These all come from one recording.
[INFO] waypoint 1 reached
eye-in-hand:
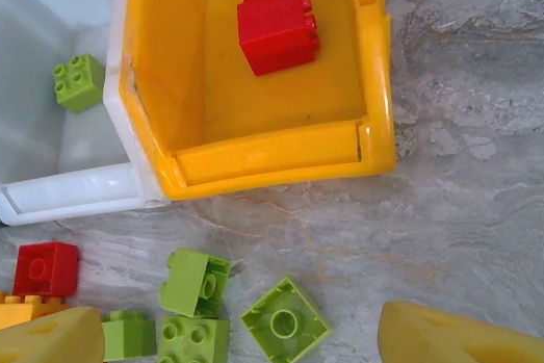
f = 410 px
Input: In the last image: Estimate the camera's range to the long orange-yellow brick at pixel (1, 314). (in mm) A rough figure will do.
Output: 238
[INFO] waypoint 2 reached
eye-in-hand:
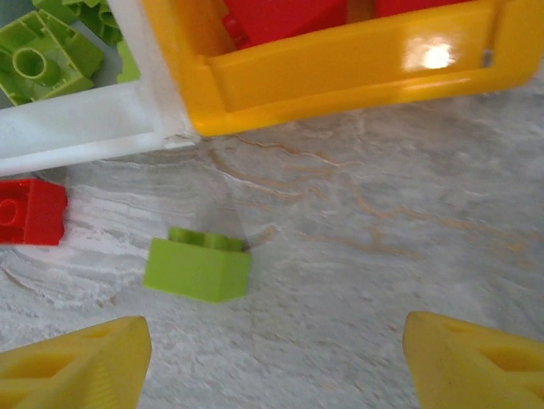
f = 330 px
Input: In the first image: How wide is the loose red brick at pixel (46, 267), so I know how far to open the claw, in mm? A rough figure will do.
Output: 38
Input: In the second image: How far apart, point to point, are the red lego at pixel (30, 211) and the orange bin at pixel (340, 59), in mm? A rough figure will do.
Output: 153
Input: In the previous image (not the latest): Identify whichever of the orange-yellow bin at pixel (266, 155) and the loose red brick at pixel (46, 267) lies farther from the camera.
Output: loose red brick
